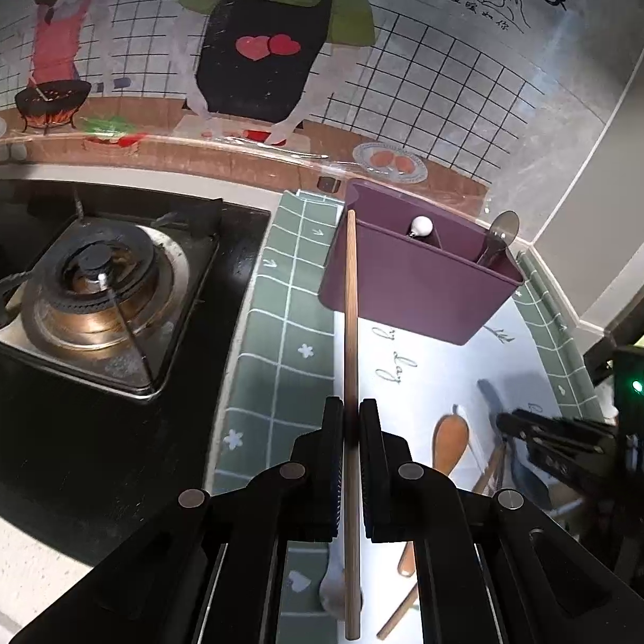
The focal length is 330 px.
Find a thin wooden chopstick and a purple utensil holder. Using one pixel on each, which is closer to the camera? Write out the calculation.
Thin wooden chopstick: pixel (351, 499), depth ≈ 11.6 cm
Purple utensil holder: pixel (427, 287), depth ≈ 29.7 cm
Comparison: 11.6 < 29.7
Closer: thin wooden chopstick
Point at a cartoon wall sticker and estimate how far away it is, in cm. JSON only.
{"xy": [257, 70], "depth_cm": 32.7}
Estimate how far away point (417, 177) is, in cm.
45.7
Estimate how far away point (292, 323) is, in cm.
29.6
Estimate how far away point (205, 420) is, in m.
0.21
